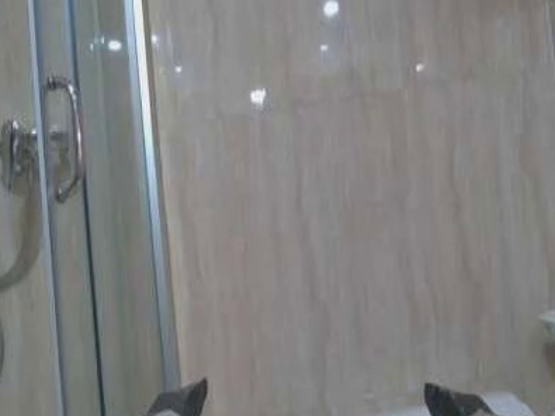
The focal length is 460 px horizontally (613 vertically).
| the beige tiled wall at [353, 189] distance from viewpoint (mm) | 1103 |
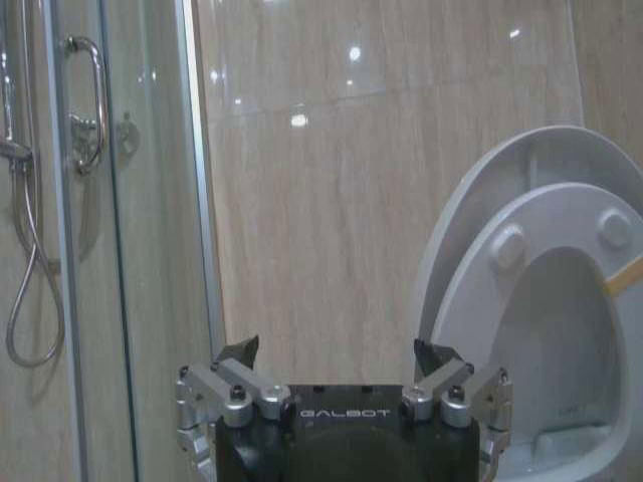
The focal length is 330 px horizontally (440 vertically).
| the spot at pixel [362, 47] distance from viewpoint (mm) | 904 |
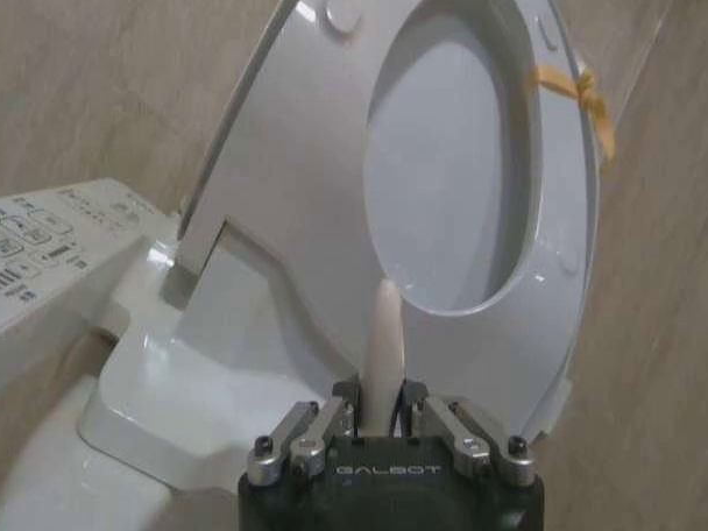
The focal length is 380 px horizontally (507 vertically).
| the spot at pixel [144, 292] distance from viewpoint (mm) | 332 |
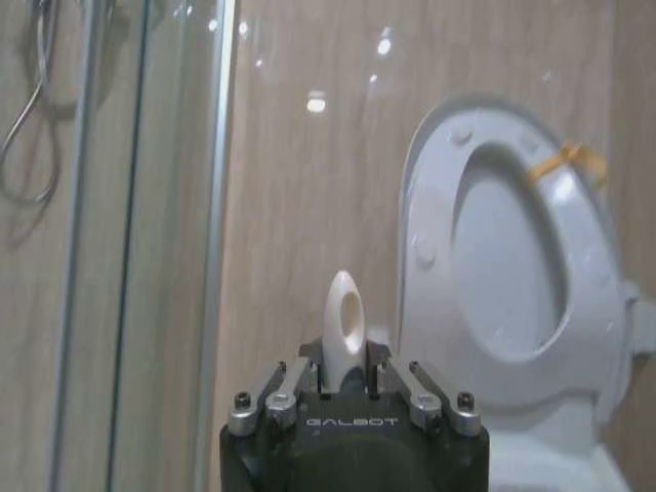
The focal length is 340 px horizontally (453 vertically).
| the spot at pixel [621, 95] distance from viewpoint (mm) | 891 |
